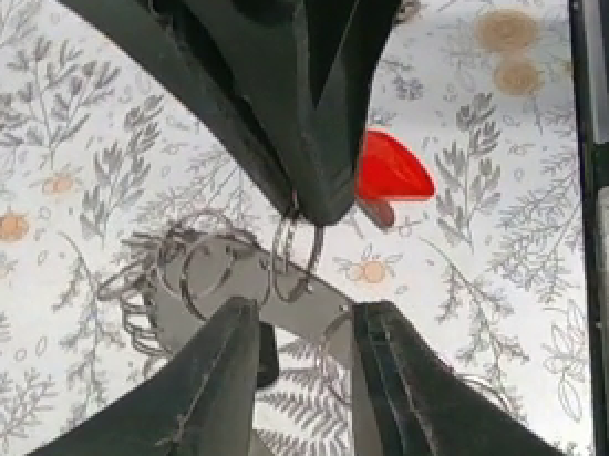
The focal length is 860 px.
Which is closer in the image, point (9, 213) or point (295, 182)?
point (295, 182)

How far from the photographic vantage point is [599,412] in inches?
15.96

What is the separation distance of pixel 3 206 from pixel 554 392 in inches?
12.70

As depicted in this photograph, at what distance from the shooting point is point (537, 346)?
417 mm

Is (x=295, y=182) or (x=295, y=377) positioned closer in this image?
(x=295, y=182)

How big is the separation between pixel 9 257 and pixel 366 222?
20.0 centimetres

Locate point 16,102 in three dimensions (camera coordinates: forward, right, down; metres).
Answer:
(0.552, -0.184, -0.080)

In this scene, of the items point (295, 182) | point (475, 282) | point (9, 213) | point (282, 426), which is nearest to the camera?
point (295, 182)

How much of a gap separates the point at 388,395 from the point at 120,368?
1.169ft

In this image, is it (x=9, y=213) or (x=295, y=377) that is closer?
(x=295, y=377)

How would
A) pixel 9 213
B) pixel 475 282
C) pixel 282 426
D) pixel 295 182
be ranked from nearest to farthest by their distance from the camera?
pixel 295 182 < pixel 282 426 < pixel 475 282 < pixel 9 213

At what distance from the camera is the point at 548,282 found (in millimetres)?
436

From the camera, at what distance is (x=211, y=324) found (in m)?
0.127

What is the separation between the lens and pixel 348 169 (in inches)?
6.75

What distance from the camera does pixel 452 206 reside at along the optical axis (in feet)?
1.538

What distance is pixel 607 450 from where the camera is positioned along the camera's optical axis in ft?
1.279

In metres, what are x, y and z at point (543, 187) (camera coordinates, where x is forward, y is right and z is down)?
(0.470, 0.131, -0.022)

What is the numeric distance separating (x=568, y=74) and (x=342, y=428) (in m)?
0.259

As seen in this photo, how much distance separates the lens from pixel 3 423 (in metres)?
0.426

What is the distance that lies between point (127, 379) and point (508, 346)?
0.620ft

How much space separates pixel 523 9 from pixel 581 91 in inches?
2.67

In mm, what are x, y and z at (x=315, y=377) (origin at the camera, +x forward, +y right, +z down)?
(422, 6, 73)

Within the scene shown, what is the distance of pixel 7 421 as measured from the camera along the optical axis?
0.427 metres
